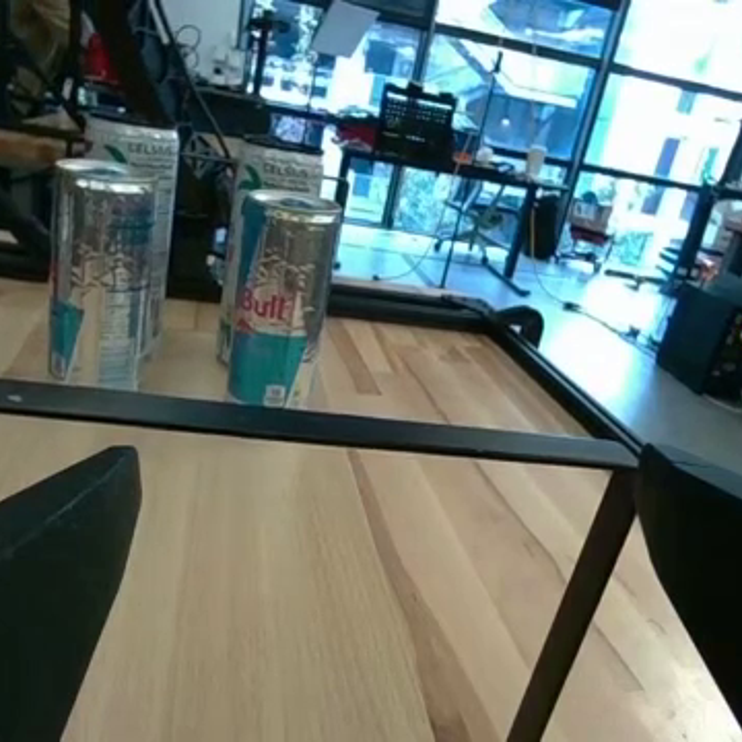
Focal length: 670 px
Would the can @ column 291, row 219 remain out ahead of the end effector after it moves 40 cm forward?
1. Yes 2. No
2
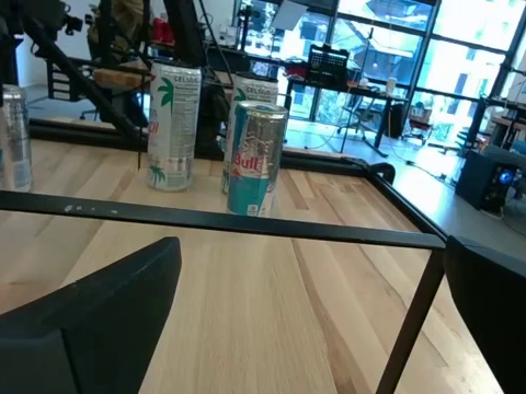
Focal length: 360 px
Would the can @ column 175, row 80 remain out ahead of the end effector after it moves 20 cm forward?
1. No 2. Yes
2
